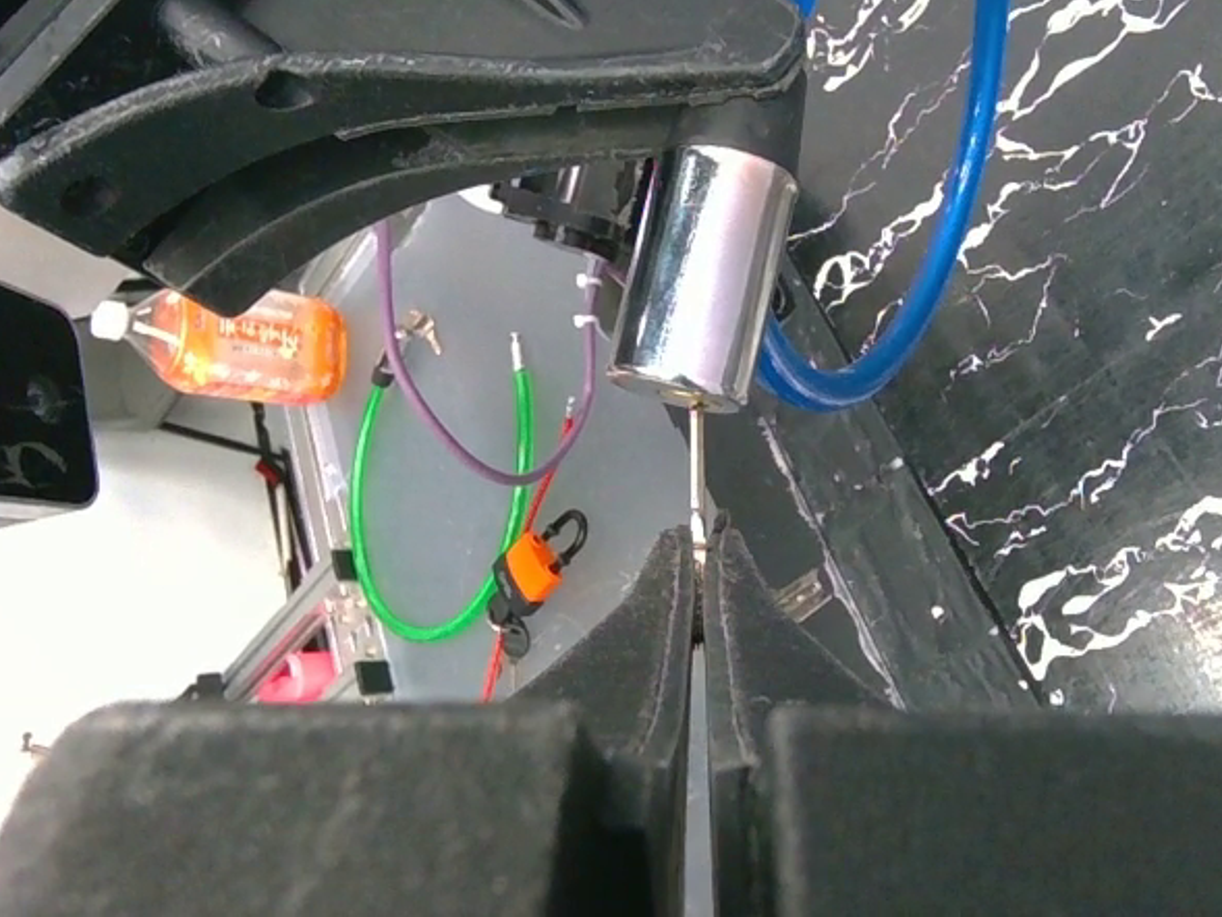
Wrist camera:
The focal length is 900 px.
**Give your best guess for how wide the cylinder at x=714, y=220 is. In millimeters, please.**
23 mm

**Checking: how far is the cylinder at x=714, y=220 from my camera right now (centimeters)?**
14.5 cm

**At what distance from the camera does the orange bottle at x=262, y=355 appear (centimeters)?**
80.8 cm

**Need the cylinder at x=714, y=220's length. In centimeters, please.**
4.2 cm

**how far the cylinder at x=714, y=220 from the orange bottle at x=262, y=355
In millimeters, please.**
779 mm

